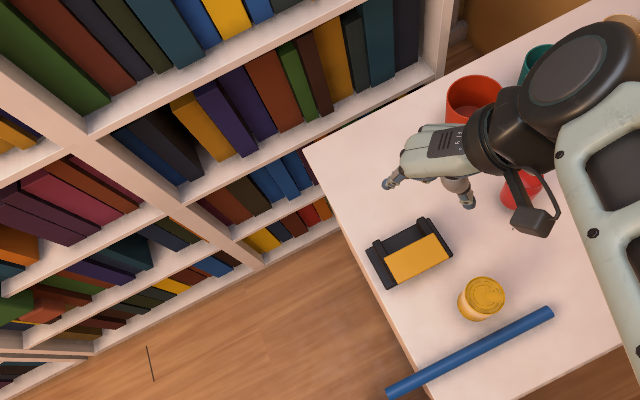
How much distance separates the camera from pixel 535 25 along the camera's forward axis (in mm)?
1337

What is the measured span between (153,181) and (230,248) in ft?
1.534

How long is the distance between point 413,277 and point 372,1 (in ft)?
1.730

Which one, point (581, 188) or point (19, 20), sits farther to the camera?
point (19, 20)

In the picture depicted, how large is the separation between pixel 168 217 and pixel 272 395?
74.2 cm

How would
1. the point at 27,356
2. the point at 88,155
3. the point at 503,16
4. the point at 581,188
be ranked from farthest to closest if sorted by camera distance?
the point at 503,16
the point at 27,356
the point at 88,155
the point at 581,188

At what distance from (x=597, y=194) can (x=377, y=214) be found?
1.611 feet

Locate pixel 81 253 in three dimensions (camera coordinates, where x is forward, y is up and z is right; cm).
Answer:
(94.1, -13.2, -58.9)

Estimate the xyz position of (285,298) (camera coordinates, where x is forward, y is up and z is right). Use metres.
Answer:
(1.464, -0.379, -0.133)

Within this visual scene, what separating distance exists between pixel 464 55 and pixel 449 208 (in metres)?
1.323

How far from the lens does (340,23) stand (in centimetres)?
76.3

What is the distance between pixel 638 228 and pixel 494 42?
167.3 centimetres

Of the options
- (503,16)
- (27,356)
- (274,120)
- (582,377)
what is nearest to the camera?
(274,120)

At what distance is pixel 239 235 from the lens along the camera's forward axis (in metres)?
1.220

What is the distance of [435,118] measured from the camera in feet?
2.520

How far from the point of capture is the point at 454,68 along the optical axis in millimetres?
1726

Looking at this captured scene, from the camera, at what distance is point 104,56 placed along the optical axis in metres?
0.612

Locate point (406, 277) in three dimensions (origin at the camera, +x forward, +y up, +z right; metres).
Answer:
(0.603, -0.123, 0.137)

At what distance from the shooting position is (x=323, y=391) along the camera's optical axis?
51.55 inches

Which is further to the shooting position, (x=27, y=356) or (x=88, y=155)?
(x=27, y=356)

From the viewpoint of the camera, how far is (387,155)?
757 millimetres

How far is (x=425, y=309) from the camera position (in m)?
0.630

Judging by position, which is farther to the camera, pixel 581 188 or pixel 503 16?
pixel 503 16
